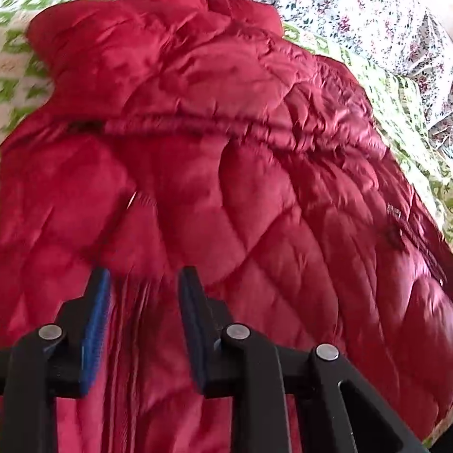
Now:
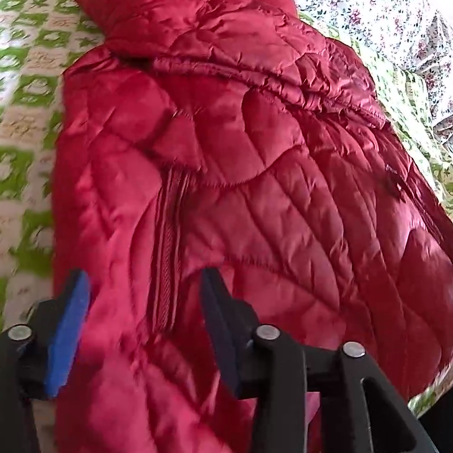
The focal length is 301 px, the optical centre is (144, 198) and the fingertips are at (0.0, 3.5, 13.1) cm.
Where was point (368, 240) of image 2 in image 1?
[366, 314]
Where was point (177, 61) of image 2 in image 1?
[136, 121]
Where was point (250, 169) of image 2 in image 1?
[227, 260]
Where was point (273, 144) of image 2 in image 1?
[257, 217]
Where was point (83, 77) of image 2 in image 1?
[21, 155]
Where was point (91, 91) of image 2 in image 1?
[28, 178]
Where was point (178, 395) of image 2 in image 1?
out of view
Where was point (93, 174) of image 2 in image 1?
[28, 308]
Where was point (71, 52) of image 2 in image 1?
[15, 108]
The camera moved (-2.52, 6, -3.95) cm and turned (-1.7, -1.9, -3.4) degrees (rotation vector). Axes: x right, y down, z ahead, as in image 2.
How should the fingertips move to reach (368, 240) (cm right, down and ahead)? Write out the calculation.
In image 1: (366, 314)
Lens distortion: too large to triangulate
Depth by eye ≈ 21.6 cm
Right of the camera ≈ 20.4 cm
Down from the camera ≈ 3.9 cm
From the fingertips = (right, down, depth) - fingertips = (20.4, 3.9, 21.6) - (0.0, 3.5, 13.1) = (20.4, 0.4, 8.5) cm
Would the fingertips close on that exact spot? no
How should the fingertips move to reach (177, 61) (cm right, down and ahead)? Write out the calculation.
In image 1: (136, 121)
Lens distortion: too large to triangulate
Depth by eye ≈ 24.6 cm
Right of the camera ≈ 3.0 cm
Down from the camera ≈ -12.1 cm
From the fingertips = (right, down, depth) - fingertips = (3.0, -12.1, 24.6) - (0.0, 3.5, 13.1) = (3.0, -15.6, 11.5) cm
Would the fingertips close on that exact spot? no
